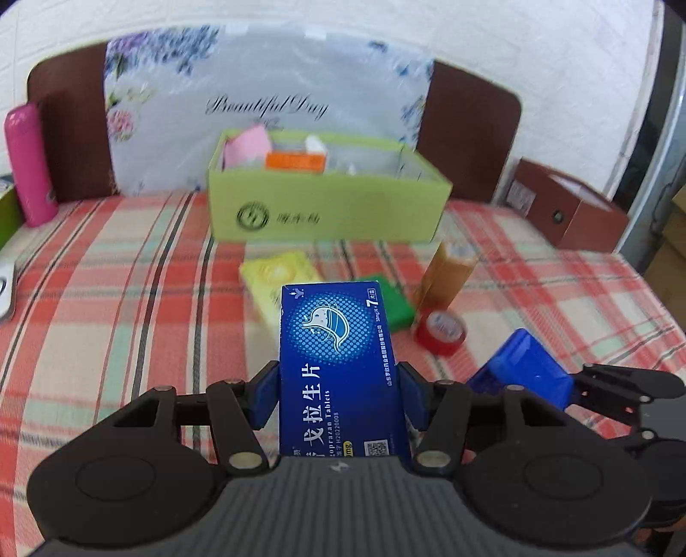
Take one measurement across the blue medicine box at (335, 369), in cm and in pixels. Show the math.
Real size ≈ 5.1 cm
Edges: (280, 369), (395, 369)
Apparent size = 395 − 280 = 115 px
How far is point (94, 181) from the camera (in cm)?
36.9
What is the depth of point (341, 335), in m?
0.147
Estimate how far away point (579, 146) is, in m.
0.549
